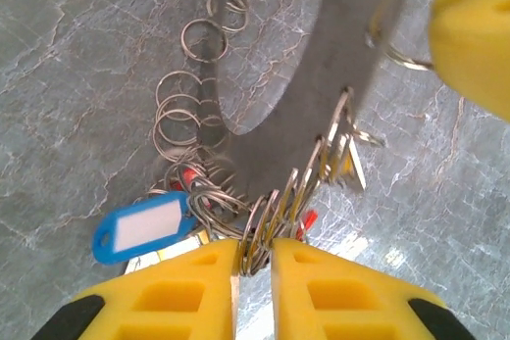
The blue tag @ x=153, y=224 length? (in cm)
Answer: 3.9
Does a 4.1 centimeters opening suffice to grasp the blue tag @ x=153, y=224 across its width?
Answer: Yes.
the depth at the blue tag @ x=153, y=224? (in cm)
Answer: 15.0
